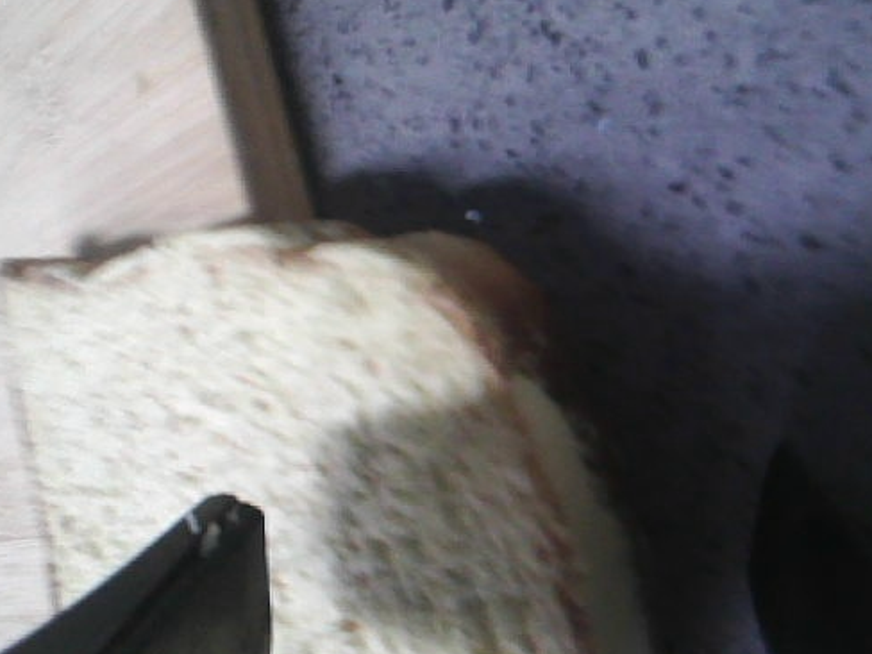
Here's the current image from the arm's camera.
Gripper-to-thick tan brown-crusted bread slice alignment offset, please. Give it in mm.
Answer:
left: 27, up: 15
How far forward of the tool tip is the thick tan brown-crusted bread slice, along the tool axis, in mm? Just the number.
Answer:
24
